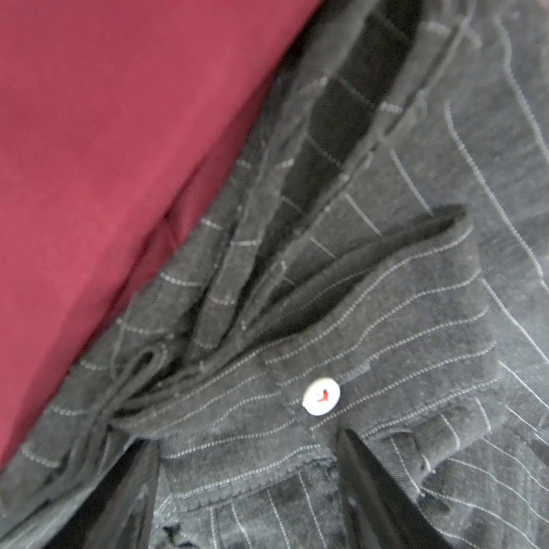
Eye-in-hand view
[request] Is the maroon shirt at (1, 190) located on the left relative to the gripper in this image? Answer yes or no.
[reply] Yes
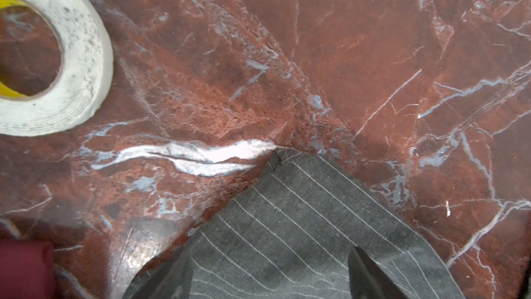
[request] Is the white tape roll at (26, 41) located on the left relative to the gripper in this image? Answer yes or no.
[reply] Yes
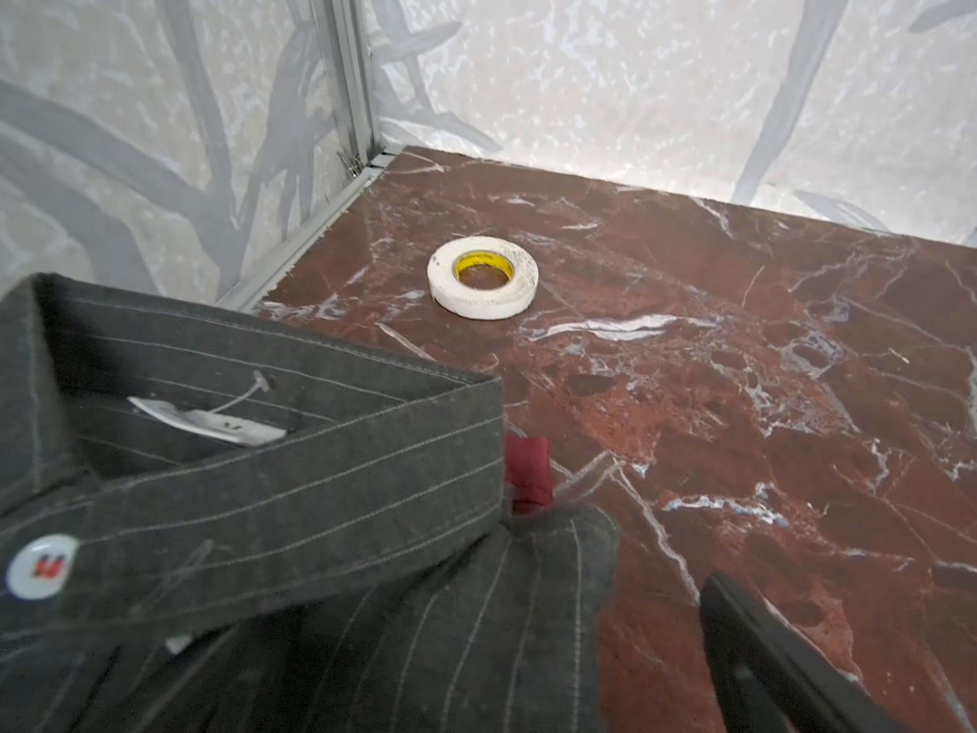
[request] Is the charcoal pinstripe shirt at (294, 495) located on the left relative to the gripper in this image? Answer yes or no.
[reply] Yes
